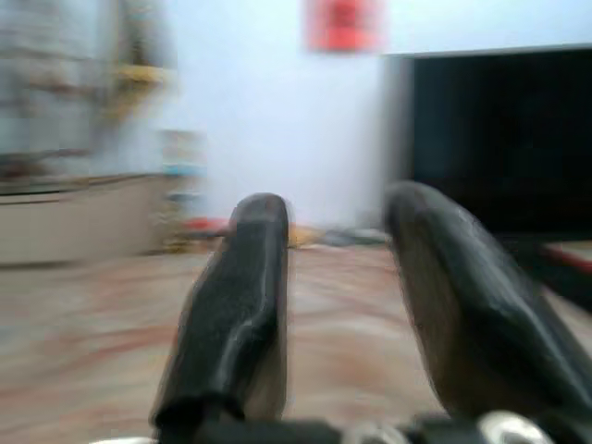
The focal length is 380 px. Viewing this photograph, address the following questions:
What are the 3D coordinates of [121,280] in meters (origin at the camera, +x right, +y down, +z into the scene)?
(-0.394, 0.143, 0.836)

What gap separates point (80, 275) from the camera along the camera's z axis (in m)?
0.856

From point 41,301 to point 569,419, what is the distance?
0.944 m

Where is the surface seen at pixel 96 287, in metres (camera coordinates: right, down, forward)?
(-0.442, 0.155, 0.819)

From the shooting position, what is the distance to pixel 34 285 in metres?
0.914

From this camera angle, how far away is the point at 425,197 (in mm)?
83

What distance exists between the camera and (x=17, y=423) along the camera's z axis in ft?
1.211

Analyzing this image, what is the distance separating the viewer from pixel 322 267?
82.2cm

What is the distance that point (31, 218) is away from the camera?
0.884 metres

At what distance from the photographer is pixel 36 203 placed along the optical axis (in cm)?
87.9

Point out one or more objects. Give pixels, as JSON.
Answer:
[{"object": "red sign", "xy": [344, 24]}]

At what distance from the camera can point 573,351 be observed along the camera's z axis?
0.207ft
